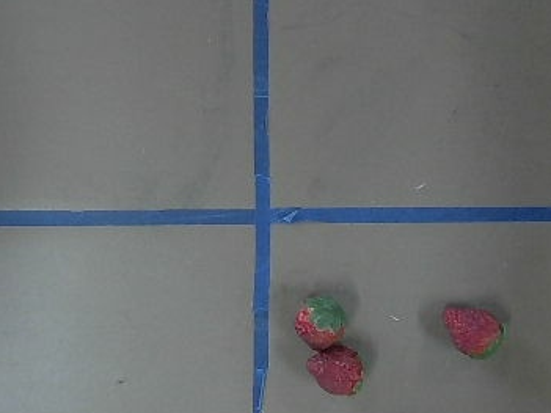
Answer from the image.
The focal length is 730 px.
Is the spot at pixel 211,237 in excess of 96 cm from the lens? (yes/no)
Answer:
No
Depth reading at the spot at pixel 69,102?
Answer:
45.3 cm
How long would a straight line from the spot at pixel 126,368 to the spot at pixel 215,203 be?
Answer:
12.3 cm
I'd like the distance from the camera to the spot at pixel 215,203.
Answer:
46.6 cm
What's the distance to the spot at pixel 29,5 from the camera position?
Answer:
44.7 cm
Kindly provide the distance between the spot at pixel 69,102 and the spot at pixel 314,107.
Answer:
15.4 cm
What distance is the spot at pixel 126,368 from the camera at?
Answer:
46.8 cm
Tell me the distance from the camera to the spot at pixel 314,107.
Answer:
46.8 cm
